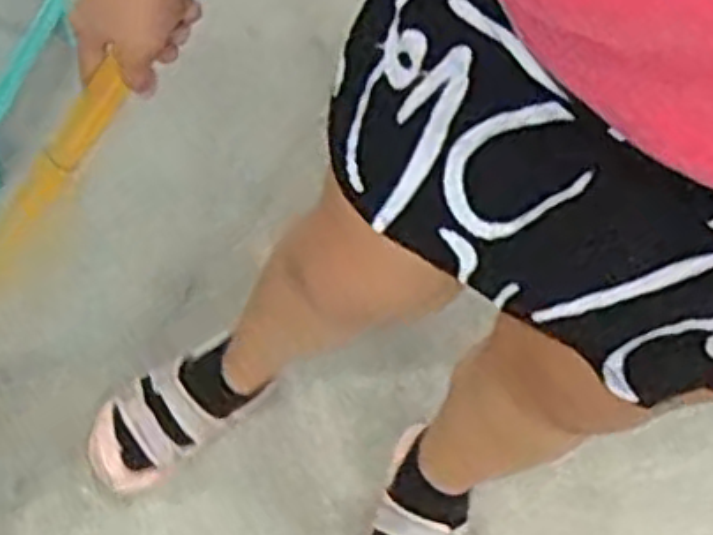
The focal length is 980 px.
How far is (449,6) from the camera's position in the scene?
55.9 centimetres

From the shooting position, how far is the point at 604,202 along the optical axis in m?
0.581

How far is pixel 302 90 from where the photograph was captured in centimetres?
140.1

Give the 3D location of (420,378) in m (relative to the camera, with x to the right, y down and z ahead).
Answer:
(0.074, 0.137, 1.269)

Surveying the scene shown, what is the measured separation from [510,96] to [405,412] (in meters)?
0.736

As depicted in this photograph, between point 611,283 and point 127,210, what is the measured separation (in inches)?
31.62

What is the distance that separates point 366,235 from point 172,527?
1.724 feet

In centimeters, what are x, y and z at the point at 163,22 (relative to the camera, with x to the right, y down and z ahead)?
(-11.9, -15.2, 58.7)

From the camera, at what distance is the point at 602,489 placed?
1232 mm

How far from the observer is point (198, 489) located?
1142 millimetres

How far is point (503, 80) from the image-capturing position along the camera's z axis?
1.841ft

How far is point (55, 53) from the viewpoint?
4.280 ft

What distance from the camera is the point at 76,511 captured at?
1.094m

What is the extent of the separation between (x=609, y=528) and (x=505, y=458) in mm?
343

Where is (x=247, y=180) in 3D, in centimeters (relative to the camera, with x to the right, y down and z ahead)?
(-15.3, -12.1, 135.6)

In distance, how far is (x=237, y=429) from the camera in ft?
3.866
